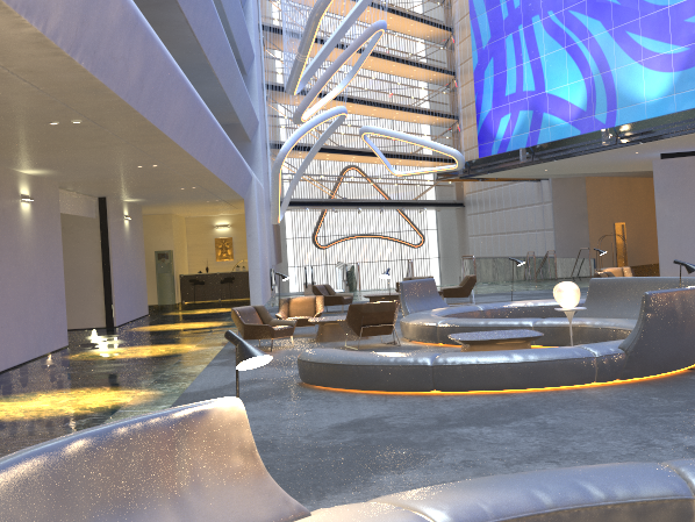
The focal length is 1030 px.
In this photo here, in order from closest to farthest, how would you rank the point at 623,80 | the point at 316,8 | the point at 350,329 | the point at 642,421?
1. the point at 642,421
2. the point at 350,329
3. the point at 316,8
4. the point at 623,80

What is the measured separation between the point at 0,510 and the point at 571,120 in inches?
1330

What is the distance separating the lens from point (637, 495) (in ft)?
16.9

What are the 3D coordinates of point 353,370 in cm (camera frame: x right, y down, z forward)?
(7, 125, 1181)

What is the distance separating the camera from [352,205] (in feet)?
165

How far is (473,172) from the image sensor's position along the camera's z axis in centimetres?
3917

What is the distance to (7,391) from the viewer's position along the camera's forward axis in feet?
46.0

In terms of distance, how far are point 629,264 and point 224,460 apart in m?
47.1

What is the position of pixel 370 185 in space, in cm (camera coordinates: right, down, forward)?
(113, -381, 5197)

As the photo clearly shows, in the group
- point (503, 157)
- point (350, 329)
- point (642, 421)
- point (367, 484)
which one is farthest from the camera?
point (503, 157)

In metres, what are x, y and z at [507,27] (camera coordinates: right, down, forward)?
(6.03, -8.85, 39.25)

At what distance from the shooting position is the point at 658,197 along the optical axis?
34225 millimetres

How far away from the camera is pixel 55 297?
20.5 m

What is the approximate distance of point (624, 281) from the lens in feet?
50.3

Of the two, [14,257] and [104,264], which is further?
[104,264]

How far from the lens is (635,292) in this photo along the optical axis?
49.7ft

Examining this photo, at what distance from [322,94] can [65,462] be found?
149 feet

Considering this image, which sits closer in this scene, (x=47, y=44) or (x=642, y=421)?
(x=47, y=44)

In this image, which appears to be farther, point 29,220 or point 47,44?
point 29,220

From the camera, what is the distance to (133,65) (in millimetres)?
11014

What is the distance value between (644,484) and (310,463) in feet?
11.1

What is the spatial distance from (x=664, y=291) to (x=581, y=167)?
2833 cm

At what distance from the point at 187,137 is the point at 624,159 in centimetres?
2319
